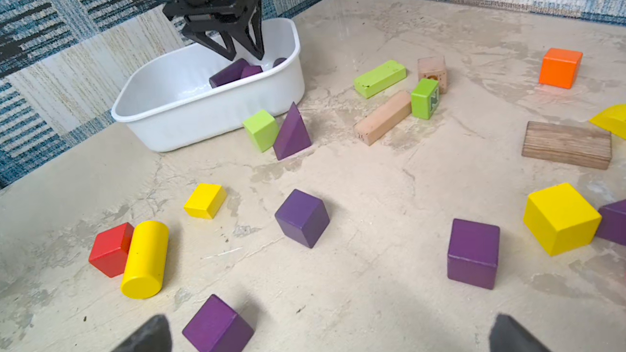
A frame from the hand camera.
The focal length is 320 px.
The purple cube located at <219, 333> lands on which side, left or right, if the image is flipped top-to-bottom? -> left
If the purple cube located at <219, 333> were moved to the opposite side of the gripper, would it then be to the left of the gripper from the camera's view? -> no
